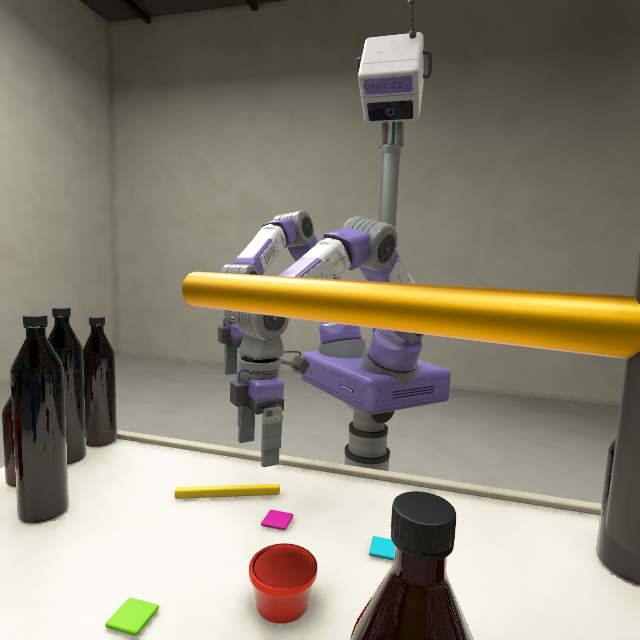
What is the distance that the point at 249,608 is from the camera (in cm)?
56.5

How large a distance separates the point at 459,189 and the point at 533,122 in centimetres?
87.5

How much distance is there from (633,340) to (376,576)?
550mm

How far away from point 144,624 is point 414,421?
318.5cm

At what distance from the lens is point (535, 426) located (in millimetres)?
3509

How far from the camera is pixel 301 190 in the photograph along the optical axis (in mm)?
4731

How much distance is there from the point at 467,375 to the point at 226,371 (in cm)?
390.1

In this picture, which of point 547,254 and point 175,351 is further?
point 175,351

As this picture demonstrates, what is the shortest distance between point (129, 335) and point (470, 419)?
4.20m

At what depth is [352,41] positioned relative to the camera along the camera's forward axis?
442.4cm

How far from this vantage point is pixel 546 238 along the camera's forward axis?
13.677 feet

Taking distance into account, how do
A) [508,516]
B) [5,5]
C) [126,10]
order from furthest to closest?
[126,10], [5,5], [508,516]

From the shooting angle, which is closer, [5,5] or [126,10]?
[5,5]

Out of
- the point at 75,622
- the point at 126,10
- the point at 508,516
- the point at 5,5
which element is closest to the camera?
the point at 75,622

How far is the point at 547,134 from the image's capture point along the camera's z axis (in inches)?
160.23

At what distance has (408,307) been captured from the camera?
0.30 meters

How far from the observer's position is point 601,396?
419.8 centimetres

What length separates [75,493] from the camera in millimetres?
825

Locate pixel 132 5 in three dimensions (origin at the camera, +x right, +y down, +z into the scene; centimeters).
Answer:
(-199.3, -334.2, 458.3)

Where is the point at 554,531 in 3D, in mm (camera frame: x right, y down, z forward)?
(413, 372, 759)

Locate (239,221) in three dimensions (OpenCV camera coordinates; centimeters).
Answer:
(-92.5, -113.2, 495.5)

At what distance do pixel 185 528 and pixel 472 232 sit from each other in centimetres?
419.5

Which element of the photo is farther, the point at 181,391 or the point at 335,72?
the point at 335,72
